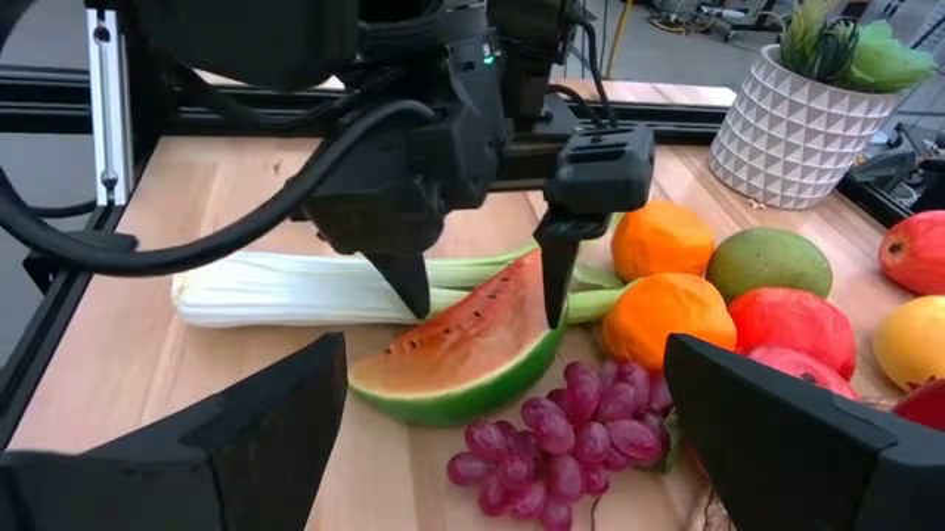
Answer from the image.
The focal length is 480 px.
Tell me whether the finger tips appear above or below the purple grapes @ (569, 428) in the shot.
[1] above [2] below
1
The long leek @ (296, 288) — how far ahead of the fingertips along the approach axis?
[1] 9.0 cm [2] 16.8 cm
2
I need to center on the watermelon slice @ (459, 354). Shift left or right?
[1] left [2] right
1
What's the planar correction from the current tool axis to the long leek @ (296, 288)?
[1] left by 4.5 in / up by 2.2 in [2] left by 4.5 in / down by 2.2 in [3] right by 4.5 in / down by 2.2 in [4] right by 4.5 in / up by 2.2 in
2
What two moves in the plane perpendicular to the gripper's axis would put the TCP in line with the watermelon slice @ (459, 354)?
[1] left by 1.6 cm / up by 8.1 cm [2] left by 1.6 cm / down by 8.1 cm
2
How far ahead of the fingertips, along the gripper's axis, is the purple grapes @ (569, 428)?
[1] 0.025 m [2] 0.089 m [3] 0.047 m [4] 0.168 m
2
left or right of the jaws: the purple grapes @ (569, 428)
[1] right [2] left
1
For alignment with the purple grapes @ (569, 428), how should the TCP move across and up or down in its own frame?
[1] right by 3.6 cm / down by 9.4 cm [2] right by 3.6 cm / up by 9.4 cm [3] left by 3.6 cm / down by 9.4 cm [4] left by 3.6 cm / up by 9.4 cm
1
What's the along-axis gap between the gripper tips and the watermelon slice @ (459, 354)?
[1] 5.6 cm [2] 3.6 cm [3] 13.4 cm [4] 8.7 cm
3
